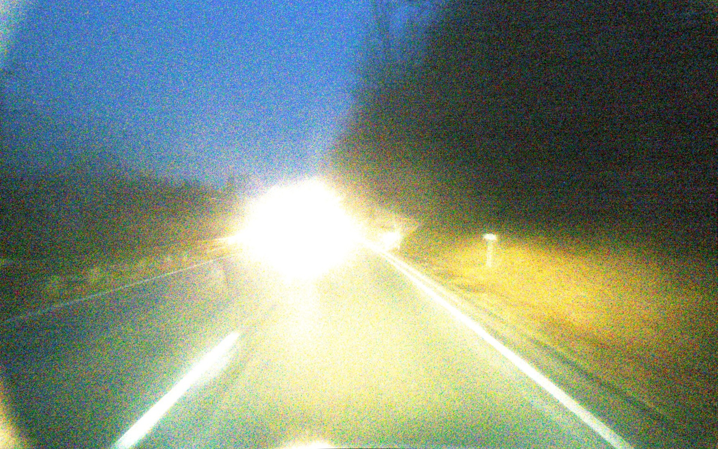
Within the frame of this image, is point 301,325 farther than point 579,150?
No

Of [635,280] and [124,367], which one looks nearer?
[124,367]

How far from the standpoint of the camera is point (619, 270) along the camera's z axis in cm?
992

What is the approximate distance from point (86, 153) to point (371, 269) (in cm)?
3698

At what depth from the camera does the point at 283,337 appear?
7.94 meters

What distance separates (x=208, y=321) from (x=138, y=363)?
9.10 ft

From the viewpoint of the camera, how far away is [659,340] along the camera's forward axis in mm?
7021

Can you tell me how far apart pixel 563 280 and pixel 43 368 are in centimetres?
867

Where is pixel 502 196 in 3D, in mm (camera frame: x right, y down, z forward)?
(5807, -952, 25406)

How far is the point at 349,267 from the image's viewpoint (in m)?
20.1

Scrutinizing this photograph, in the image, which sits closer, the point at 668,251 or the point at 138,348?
the point at 138,348

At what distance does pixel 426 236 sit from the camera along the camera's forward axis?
3429 cm

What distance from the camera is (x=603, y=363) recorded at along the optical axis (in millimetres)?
6168

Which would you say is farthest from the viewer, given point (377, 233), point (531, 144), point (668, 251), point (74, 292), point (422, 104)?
point (377, 233)

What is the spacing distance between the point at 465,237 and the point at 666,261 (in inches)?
570

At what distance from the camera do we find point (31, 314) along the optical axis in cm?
970

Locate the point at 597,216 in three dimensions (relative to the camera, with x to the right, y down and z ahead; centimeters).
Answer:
(536, -10, 1393)

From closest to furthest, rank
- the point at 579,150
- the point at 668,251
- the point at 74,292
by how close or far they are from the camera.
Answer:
the point at 668,251 → the point at 74,292 → the point at 579,150

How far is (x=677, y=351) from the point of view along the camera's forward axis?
21.8 ft

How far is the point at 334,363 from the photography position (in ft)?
21.5

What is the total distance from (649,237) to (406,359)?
594cm

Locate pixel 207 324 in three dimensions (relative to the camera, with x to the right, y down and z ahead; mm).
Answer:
(-2319, 1457, 8909)

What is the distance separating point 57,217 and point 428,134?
27.8m
